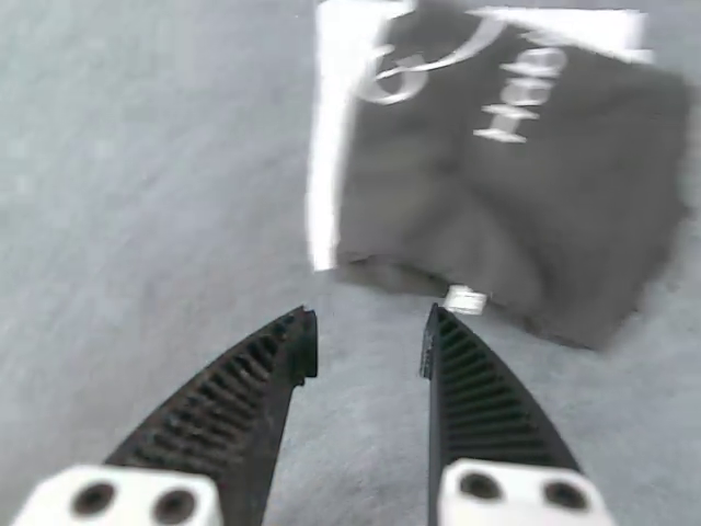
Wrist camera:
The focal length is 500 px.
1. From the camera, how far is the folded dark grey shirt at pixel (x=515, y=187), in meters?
0.256 meters
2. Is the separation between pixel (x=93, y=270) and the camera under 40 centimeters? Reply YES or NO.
YES
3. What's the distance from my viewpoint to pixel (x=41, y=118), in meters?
0.273 meters
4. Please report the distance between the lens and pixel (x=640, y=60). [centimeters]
28.3 centimeters
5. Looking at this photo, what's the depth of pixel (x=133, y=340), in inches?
11.1 inches
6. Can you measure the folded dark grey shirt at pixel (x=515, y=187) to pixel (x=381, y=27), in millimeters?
106 millimeters
